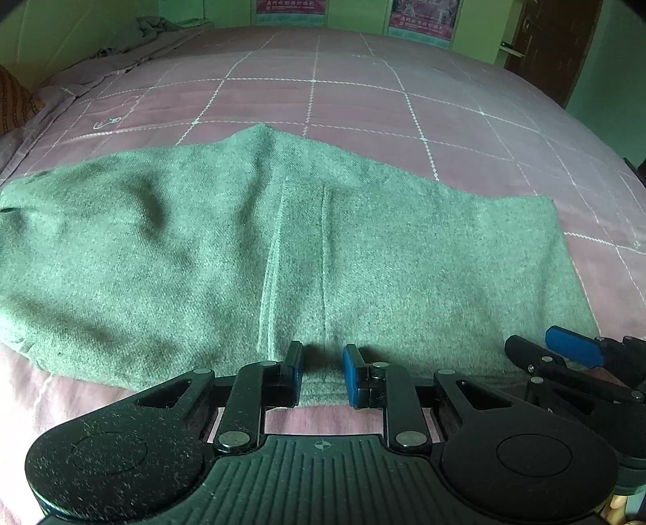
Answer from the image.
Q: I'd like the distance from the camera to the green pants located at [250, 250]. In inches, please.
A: 8.2 in
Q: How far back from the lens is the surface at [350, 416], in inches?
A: 5.9 in
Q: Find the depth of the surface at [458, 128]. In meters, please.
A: 0.383 m
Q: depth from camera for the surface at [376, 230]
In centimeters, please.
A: 22.5 cm
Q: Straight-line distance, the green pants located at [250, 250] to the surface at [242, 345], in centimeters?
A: 7.1 cm
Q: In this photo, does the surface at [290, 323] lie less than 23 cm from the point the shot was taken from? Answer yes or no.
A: yes
